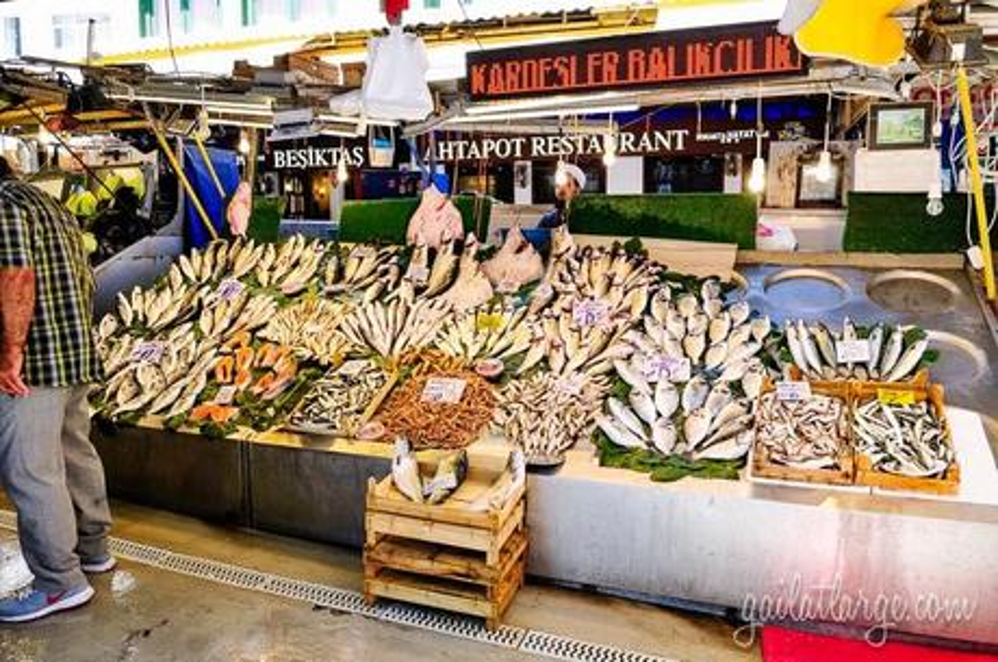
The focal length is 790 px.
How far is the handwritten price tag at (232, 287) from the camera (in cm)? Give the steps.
Edge pixels: (217, 288), (244, 288)
True size ≈ 22.4 cm
Size in pixels = 244 − 217 = 27 px
Distance from the camera = focal length × true size ÷ size in pixels = 790 × 22.4 ÷ 27 = 655.4 cm
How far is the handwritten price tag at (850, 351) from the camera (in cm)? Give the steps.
Edge pixels: (836, 352), (870, 352)
True size ≈ 19.9 cm
Size in pixels = 870 − 836 = 34 px
Distance from the camera = focal length × true size ÷ size in pixels = 790 × 19.9 ÷ 34 = 462.4 cm
